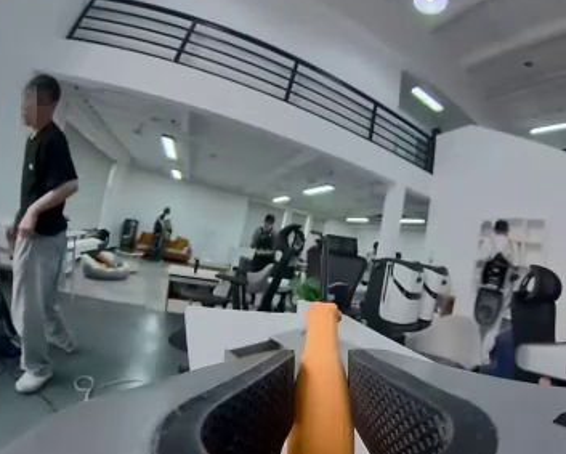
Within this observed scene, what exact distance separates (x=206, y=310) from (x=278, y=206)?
615.9 cm

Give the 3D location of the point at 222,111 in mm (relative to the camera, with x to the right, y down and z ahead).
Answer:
(-731, -1345, 2703)

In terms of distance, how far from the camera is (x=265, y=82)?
3011 millimetres

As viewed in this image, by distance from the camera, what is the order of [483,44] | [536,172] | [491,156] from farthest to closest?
[483,44], [491,156], [536,172]

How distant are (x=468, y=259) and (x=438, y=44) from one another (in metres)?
4.833

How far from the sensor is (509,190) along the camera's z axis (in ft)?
8.657

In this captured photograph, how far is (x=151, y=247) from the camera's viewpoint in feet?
19.696

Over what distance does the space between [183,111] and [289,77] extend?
1.521 m

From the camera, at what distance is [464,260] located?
10.114 feet

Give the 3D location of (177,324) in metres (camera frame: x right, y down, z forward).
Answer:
(-1.210, 1.086, 2.564)

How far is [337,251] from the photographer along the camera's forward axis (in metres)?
2.021

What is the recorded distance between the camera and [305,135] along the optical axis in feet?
10.178

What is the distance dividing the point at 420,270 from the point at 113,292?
4.358 metres

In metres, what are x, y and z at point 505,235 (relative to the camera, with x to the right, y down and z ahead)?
(2.601, 0.079, 2.168)

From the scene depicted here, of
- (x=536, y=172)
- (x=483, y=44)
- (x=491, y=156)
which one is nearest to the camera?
(x=536, y=172)

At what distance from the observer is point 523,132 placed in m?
4.798

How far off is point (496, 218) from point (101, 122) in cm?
693.0

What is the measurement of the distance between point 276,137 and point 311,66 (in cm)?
133.3

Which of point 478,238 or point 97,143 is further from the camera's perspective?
point 97,143

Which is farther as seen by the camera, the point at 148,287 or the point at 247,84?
the point at 148,287

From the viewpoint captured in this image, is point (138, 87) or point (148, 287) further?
point (148, 287)

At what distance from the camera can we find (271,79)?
10.191ft

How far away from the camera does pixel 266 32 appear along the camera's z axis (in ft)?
9.929
